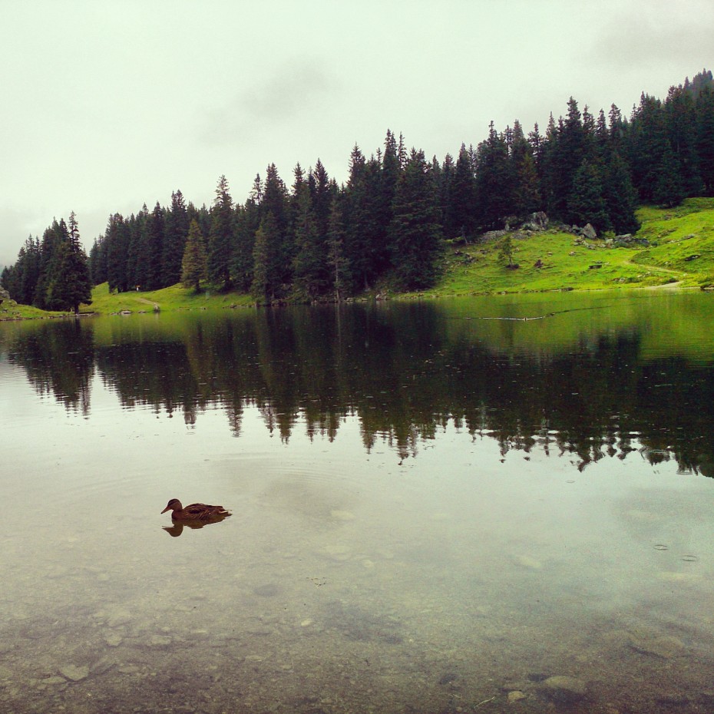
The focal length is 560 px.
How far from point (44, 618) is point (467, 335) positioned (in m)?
31.8

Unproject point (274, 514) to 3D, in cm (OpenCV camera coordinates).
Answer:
(-142, 270, 971)

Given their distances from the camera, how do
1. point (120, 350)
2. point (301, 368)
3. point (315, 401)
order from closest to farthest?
point (315, 401) < point (301, 368) < point (120, 350)

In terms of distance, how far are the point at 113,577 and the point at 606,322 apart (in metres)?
37.2

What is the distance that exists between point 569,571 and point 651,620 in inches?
48.4

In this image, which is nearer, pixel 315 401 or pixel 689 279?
pixel 315 401

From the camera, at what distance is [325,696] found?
5215mm

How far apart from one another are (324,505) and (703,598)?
579cm

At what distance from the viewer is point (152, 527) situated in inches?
372

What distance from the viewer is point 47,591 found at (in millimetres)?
7375

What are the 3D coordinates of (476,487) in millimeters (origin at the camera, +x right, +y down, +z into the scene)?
(2210, 2409, 10445)

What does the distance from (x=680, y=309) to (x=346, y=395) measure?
35340 millimetres

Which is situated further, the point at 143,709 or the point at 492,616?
the point at 492,616

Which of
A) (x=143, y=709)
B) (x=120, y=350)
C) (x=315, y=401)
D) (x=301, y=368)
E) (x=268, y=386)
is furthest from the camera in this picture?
(x=120, y=350)

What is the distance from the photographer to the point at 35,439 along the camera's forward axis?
16078mm

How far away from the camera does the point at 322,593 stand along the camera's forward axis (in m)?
6.95

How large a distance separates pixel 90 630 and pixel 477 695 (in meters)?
4.33

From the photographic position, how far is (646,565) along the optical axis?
7258 mm

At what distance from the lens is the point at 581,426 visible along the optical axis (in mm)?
14211

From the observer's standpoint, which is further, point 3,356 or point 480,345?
point 3,356

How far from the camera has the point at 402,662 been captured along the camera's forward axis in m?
5.63

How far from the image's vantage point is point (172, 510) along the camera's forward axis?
9.91m

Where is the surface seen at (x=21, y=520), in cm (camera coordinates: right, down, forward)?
(-591, 289, 995)
